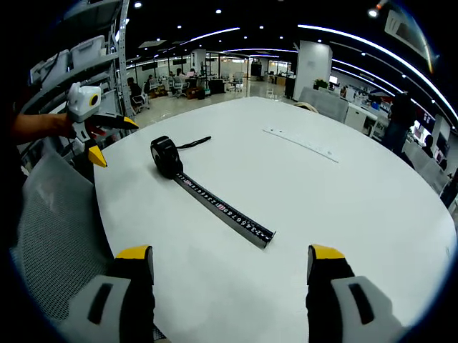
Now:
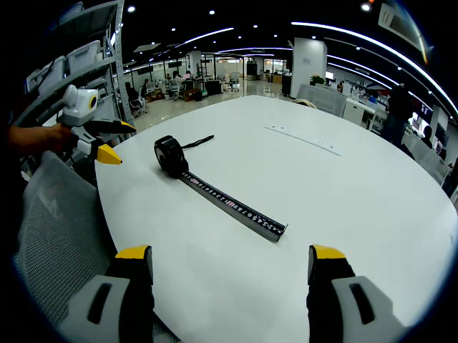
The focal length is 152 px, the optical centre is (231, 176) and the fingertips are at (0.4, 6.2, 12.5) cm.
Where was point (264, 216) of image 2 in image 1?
[253, 221]
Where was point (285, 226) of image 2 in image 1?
[273, 233]
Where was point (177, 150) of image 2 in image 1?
[172, 151]
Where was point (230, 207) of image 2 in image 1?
[220, 211]
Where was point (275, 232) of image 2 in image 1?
[262, 238]
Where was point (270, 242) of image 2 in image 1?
[258, 248]
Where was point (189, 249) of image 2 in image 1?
[185, 250]
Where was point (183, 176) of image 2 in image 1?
[177, 177]
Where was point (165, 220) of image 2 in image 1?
[158, 220]
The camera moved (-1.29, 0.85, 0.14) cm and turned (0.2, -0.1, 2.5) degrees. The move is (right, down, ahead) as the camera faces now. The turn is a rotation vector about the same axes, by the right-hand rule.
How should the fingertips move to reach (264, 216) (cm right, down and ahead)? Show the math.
Match in image 1: (253, 221)
Lens distortion: small
Corrected for the turn = (253, 221) rotated by (-0.2, 0.1, -2.5) degrees = (255, 221)
Disparity in x = 255 - 264 = -9 px, too small to triangulate
Depth ≈ 23.4 cm
Right of the camera ≈ 5.2 cm
Down from the camera ≈ 6.3 cm
Offset = (right, down, depth) - fingertips = (5.2, 6.3, 23.4) - (0.4, 6.2, 12.5) = (4.8, 0.1, 10.9) cm
Is that point where the fingertips would close? no
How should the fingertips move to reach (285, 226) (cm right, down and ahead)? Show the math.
Match in image 1: (273, 233)
Lens distortion: small
Corrected for the turn = (273, 233) rotated by (-0.2, 0.1, -2.5) degrees = (276, 232)
Disparity in x = 276 - 285 = -9 px, too small to triangulate
Depth ≈ 21.3 cm
Right of the camera ≈ 8.3 cm
Down from the camera ≈ 7.7 cm
Offset = (right, down, depth) - fingertips = (8.3, 7.7, 21.3) - (0.4, 6.2, 12.5) = (7.9, 1.5, 8.8) cm
Is that point where the fingertips would close? no
